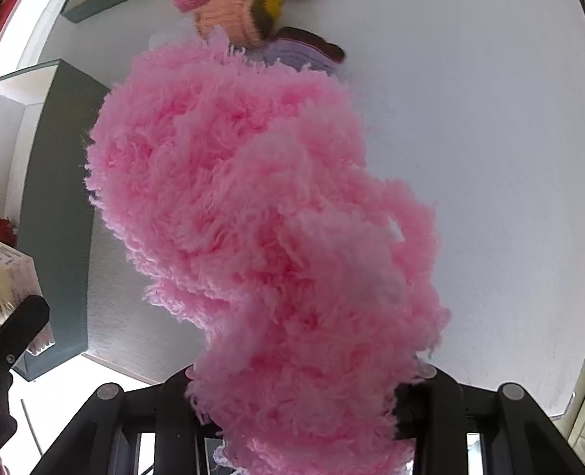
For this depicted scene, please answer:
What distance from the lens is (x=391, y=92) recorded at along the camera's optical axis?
0.188 meters

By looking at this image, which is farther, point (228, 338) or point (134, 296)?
point (134, 296)

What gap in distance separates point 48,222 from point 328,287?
0.764ft

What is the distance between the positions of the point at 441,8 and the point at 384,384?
0.269m

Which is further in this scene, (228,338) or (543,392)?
(543,392)

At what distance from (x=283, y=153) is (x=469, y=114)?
181mm

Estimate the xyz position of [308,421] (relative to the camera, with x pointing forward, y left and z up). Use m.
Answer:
(0.066, -0.003, -0.046)

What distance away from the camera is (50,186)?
0.589 ft

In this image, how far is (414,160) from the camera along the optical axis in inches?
7.42

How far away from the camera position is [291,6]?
19.4 centimetres

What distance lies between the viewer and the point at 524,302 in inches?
7.04

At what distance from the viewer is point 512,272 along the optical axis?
0.180 meters

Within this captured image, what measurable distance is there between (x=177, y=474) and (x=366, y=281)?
0.060m

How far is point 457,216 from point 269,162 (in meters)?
0.163

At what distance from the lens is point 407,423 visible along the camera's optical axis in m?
0.065

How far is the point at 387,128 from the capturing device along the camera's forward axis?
0.190 meters

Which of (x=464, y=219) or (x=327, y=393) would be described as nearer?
(x=327, y=393)

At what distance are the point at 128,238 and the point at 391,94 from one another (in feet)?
0.611

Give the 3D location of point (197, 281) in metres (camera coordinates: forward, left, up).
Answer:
(0.077, 0.025, -0.011)

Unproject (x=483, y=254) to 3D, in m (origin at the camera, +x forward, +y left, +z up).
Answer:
(0.184, -0.132, -0.012)

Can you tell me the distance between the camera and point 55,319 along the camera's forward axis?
0.204 meters
